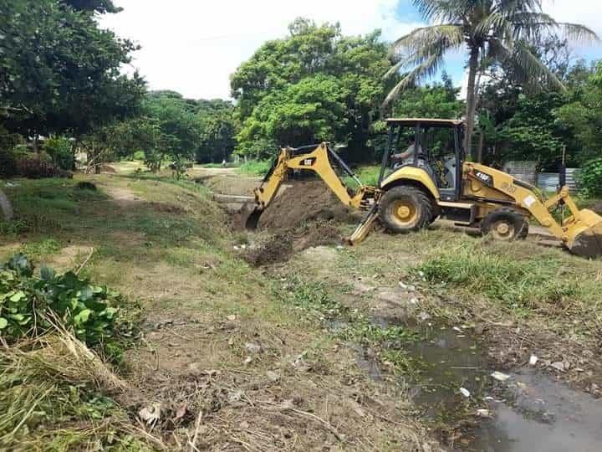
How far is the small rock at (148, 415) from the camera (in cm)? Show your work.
Edge pixels: (138, 413), (161, 413)
Real span ≈ 15.9 cm
Apparent span = 161 − 138 = 23 px
Focal length ≈ 470 px
Depth = focal length × real span ÷ apparent span = 470 × 15.9 ÷ 23 = 324.9 cm
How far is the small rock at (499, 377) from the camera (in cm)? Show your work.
Edge pixels: (491, 373), (508, 379)
Real span ≈ 19.3 cm
Apparent span = √((508 − 491)² + (379 − 373)²) = 18 px
Depth = focal length × real span ÷ apparent span = 470 × 19.3 ÷ 18 = 503.9 cm
